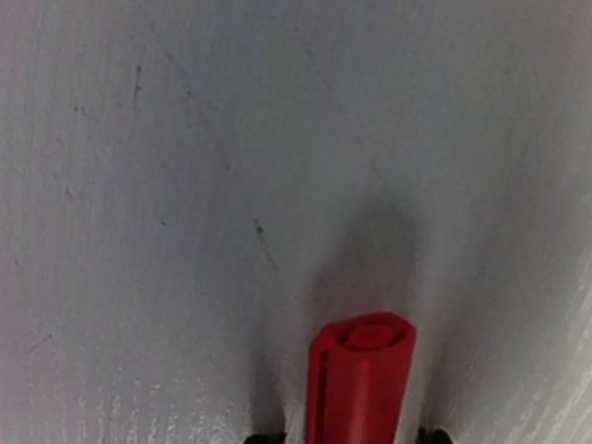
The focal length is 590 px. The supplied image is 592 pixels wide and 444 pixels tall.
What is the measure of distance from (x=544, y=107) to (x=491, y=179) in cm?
1.3

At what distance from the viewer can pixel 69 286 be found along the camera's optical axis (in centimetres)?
9.0

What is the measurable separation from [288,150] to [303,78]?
0.01 m

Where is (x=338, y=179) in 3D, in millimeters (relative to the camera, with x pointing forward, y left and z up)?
(80, -6, 6)

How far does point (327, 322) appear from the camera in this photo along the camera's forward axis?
0.292 feet

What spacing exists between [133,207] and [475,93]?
0.05 meters

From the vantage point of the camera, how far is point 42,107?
0.08m

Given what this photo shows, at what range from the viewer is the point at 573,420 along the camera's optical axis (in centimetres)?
9.7

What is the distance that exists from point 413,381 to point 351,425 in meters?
0.01

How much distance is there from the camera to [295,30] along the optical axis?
2.86 inches

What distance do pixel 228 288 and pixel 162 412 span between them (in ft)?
0.10

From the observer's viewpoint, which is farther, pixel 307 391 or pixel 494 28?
pixel 307 391

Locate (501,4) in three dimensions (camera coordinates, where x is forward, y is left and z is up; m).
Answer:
(0.070, -0.027, 0.028)

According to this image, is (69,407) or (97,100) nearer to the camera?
(97,100)

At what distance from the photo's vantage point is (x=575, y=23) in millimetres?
70

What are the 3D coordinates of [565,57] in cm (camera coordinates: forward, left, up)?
(7.2, -3.7, 2.2)

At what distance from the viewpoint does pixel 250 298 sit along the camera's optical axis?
88 millimetres

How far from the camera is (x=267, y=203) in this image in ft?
0.27

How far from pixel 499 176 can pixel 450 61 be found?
1.8cm

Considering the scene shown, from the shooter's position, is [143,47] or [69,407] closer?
[143,47]

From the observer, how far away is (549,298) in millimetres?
86
